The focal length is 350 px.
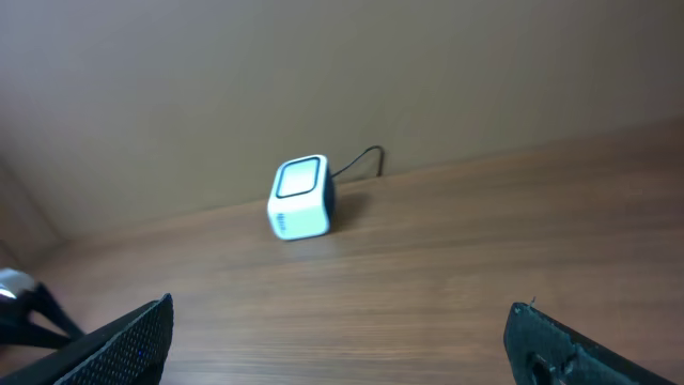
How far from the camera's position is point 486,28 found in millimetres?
500

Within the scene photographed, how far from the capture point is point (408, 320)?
0.327 meters

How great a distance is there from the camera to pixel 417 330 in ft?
1.026

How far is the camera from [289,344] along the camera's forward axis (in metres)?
0.345

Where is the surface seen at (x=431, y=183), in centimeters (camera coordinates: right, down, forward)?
(14.7, -1.2, 55.3)

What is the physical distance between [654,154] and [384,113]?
0.371 meters

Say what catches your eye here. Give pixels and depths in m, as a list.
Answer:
- small white box [301, 200]: 0.511 m

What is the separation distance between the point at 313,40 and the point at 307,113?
12.5cm

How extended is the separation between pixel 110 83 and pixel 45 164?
321mm

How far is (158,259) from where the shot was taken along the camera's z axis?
2.011 feet

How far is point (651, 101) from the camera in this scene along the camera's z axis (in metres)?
0.499

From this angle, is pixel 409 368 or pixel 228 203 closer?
pixel 409 368

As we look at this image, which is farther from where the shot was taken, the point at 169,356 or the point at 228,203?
the point at 228,203

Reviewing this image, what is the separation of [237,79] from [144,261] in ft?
1.206

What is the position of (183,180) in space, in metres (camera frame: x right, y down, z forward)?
(-0.340, -0.024, 0.757)

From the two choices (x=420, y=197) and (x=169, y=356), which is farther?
(x=420, y=197)

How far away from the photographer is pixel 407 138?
1.992ft

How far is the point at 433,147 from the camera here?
605mm
